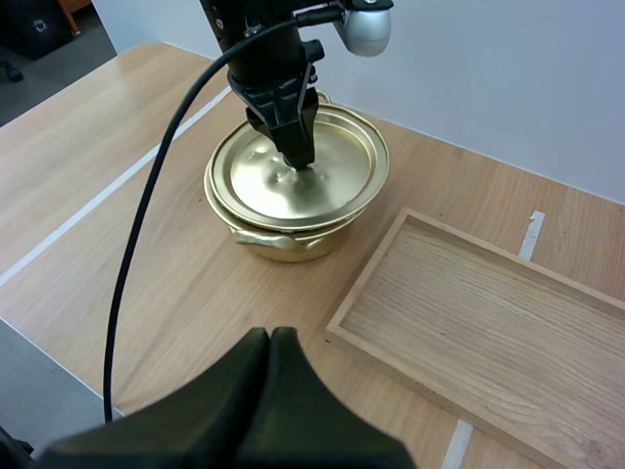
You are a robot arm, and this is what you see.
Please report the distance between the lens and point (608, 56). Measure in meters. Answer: 0.351 m
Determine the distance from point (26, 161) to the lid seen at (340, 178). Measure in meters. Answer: 0.413 m
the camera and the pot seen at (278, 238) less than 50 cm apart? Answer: yes
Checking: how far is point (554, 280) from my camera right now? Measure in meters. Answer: 0.361 m
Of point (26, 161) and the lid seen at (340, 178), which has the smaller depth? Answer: the lid seen at (340, 178)
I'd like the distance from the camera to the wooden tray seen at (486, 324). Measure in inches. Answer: 13.8 in
